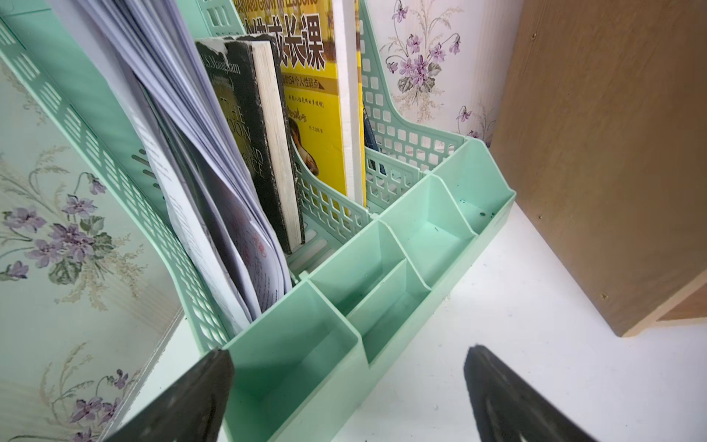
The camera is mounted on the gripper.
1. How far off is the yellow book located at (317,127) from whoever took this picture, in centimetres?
Close to 29.0 centimetres.
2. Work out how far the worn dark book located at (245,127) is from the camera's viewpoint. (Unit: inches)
Approximately 10.3 inches.
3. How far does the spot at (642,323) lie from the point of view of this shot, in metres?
It's 0.188 metres away.
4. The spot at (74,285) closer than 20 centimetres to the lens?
Nope
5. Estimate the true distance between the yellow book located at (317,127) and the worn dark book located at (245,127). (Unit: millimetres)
Best guess: 79 millimetres.
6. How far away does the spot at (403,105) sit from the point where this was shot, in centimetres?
Roughly 44.8 centimetres from the viewpoint.
